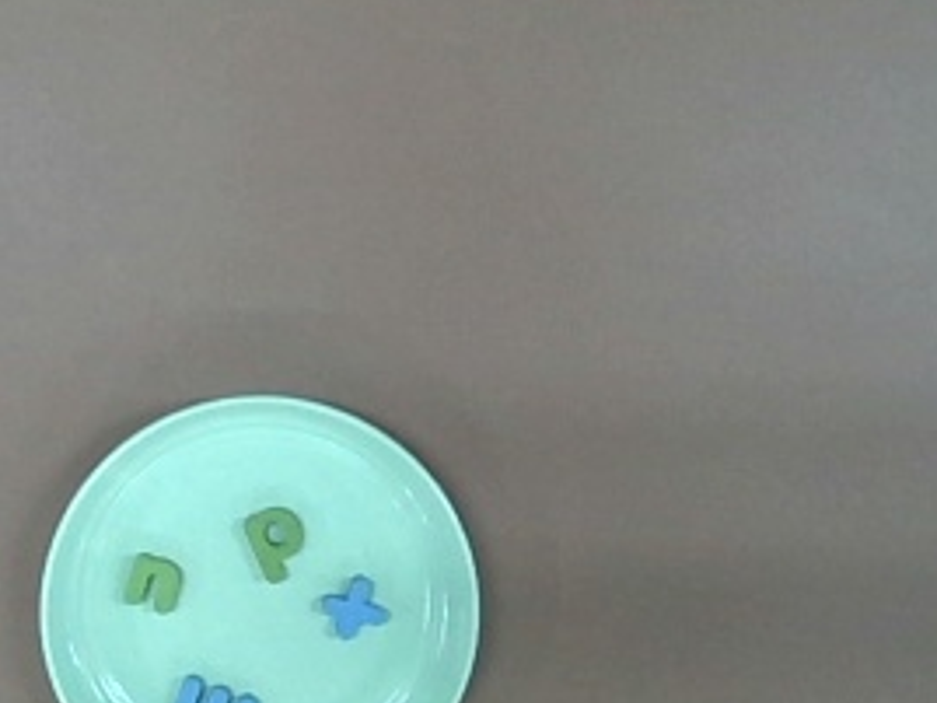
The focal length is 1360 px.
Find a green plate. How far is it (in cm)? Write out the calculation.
Pixel: (256, 578)
Endpoints: (43, 612), (477, 612)
Size in pixels = 477 - 43 = 434 px
True size ≈ 19.8 cm
Depth = focal length * true size / size in pixels = 1360 * 19.8 / 434 = 62.0 cm
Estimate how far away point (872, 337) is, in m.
0.642
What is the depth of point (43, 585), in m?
0.611
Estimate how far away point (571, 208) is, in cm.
63.6
